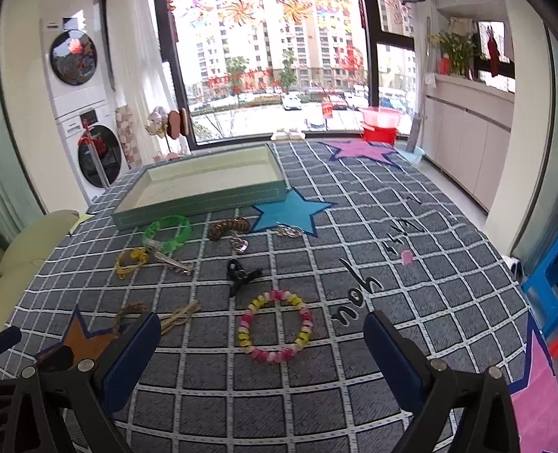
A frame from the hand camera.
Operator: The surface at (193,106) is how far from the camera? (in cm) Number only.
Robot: 197
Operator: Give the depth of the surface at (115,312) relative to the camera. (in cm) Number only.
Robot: 21
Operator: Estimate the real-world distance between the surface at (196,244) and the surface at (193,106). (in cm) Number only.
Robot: 215
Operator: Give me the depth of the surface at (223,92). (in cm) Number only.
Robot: 191
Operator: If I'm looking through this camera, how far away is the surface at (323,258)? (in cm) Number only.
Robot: 26
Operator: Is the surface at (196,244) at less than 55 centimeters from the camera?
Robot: yes
